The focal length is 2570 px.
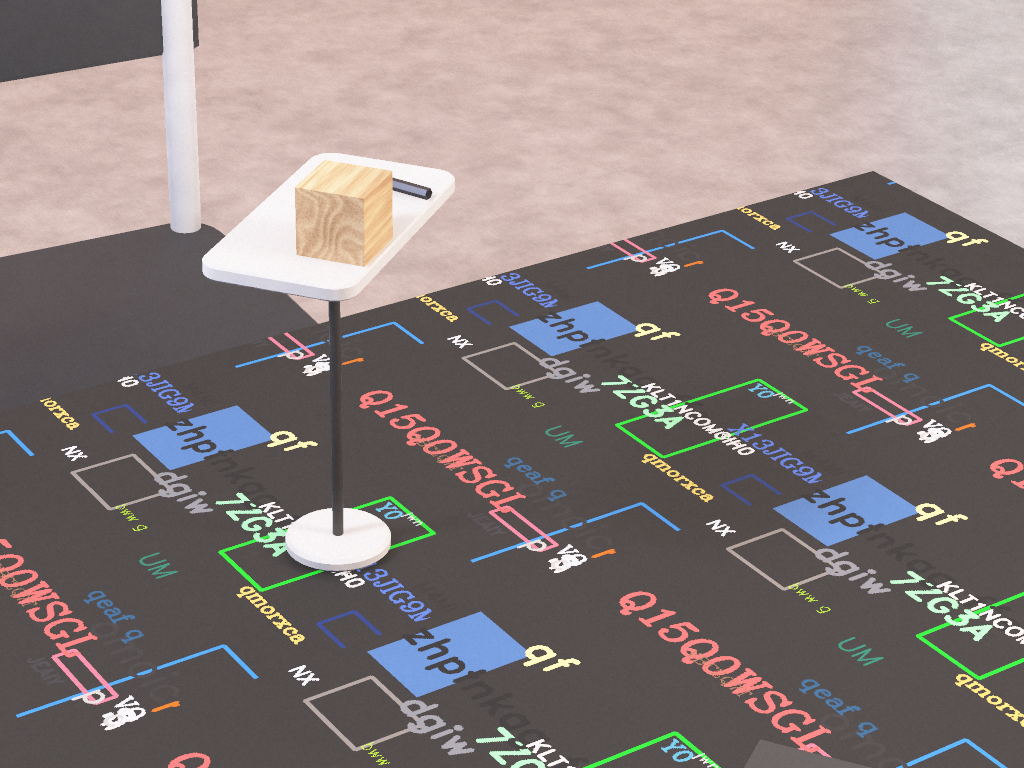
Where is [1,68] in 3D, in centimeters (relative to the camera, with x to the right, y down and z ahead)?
(-43.9, -27.1, 221.0)

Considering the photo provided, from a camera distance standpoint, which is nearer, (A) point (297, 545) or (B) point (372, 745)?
(B) point (372, 745)

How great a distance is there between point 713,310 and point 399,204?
0.392 meters

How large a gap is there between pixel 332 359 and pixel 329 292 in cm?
11.2

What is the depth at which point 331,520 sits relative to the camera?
4.625 ft

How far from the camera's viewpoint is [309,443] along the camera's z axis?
1.501m

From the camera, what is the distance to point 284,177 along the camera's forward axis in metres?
3.613

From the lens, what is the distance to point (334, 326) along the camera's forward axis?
1335mm

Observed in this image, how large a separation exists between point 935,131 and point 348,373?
2370mm

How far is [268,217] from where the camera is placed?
130.6 cm

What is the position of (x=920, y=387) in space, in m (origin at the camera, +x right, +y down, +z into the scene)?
(0.251, 0.002, 1.575)

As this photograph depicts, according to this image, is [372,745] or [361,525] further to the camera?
[361,525]

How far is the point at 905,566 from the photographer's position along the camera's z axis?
139.3 centimetres

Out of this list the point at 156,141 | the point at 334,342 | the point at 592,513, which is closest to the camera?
the point at 334,342

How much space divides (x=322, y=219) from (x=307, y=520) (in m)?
0.221

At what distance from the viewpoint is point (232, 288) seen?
2256 mm

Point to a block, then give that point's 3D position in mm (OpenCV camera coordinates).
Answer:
(344,213), at (-81, -83, 1247)

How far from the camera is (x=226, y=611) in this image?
1.343 m
